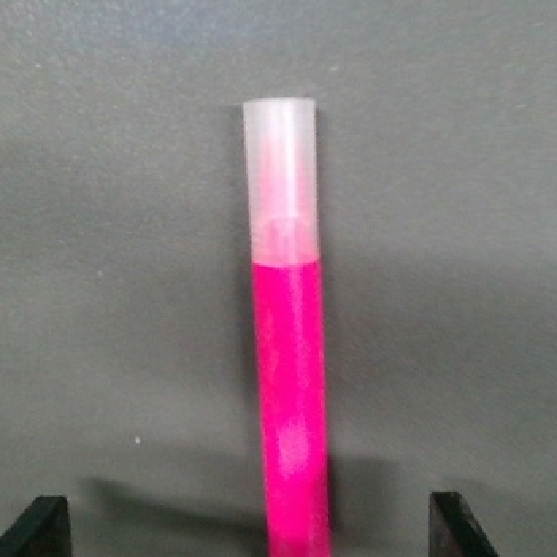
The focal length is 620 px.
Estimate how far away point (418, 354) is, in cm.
15.5
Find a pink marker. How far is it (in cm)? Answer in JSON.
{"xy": [280, 124], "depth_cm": 13.7}
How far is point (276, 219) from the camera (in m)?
0.139
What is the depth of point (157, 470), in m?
0.163
